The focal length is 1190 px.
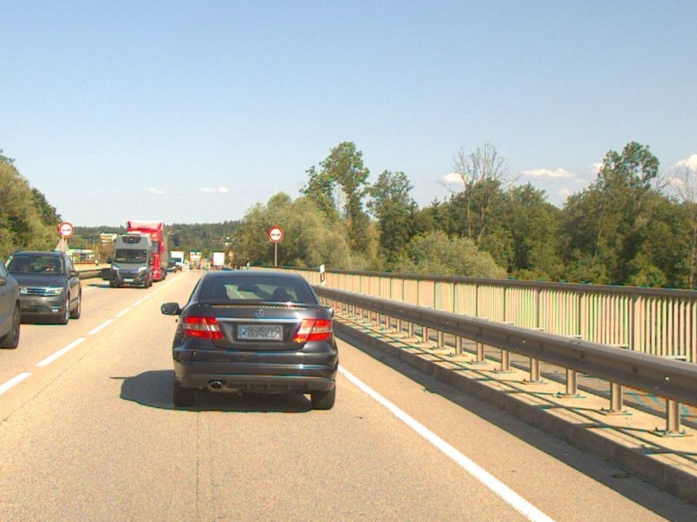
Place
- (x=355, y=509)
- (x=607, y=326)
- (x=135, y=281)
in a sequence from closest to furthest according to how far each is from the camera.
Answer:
1. (x=355, y=509)
2. (x=607, y=326)
3. (x=135, y=281)

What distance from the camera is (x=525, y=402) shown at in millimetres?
12419

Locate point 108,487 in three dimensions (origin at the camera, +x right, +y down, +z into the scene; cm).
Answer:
(-163, 147, 796)

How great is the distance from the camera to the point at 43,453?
9.35 meters

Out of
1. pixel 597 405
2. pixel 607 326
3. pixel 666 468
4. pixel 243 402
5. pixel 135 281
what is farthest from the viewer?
pixel 135 281

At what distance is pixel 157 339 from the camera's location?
79.4 feet

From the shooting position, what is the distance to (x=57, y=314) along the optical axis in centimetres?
2647

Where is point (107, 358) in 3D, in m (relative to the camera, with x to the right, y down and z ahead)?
(-3.89, 1.51, 19.01)

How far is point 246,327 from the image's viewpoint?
1102cm

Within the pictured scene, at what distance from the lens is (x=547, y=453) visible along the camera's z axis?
33.5 feet

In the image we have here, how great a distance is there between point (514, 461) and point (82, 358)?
10645 millimetres

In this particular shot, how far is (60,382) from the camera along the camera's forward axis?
14861 mm

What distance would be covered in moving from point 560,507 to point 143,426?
179 inches

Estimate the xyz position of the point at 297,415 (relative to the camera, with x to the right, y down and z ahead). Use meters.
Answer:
(-0.53, 1.52, 12.28)

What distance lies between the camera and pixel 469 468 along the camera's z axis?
9247mm

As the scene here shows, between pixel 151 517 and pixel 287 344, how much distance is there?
4.20 metres

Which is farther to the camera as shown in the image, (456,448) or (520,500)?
(456,448)

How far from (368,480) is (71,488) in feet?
7.08

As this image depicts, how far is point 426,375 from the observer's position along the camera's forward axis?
17.1 metres

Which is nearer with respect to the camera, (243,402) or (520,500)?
(520,500)

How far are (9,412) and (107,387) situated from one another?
9.41ft

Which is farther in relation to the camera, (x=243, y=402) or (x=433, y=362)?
(x=433, y=362)

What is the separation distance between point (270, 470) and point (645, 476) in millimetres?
2748
